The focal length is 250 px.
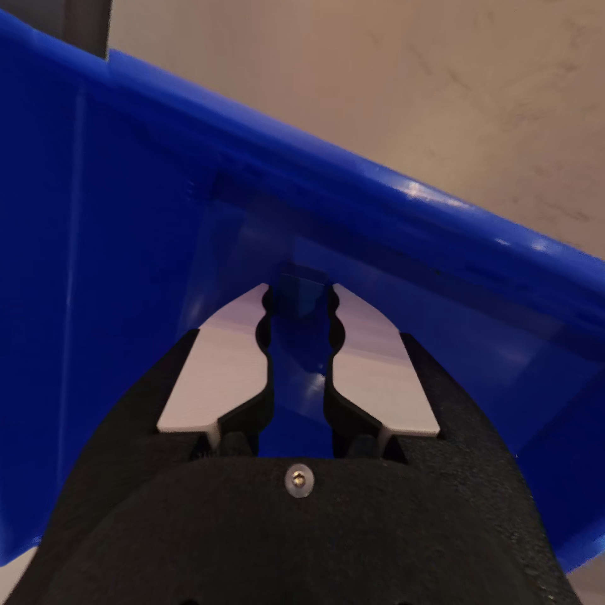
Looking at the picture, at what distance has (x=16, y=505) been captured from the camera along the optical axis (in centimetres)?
11.3

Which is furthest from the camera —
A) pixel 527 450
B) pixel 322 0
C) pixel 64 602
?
pixel 527 450

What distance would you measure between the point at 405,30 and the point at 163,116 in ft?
0.412

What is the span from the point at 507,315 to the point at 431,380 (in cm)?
11.4

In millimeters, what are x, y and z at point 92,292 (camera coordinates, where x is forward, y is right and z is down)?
(103, -85, -4)

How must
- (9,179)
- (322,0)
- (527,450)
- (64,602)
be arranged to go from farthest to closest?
(527,450)
(322,0)
(9,179)
(64,602)

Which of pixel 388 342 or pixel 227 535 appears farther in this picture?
pixel 388 342

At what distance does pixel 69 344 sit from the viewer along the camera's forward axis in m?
0.104

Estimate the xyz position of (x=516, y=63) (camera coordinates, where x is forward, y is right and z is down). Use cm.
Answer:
(11.5, 9.7, -10.8)

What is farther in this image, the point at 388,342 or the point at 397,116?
the point at 397,116

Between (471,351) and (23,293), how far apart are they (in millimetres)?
215

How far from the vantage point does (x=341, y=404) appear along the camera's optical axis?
0.226 feet

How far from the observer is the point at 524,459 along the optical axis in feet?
0.583

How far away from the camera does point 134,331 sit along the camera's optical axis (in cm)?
14.0

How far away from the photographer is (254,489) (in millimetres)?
48

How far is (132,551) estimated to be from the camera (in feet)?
0.133

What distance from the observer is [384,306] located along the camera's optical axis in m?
0.160

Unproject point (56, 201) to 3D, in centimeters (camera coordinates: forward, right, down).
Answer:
(7.7, -7.5, -3.1)

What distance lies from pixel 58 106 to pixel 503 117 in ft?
0.570

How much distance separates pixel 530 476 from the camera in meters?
0.171

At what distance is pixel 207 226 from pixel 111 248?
0.063 metres

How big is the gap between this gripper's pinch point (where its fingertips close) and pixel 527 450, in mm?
197

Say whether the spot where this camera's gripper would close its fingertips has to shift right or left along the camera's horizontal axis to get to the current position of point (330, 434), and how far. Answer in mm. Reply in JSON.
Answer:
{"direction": "right", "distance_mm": 23}

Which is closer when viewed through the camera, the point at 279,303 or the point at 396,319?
the point at 279,303

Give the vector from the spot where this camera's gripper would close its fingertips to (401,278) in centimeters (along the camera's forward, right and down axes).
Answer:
(0.8, 6.1, -0.7)

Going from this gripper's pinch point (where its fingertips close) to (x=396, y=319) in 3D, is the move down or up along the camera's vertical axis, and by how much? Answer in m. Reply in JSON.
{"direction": "down", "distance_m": 0.019}

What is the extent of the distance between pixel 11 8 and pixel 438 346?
30.1 centimetres
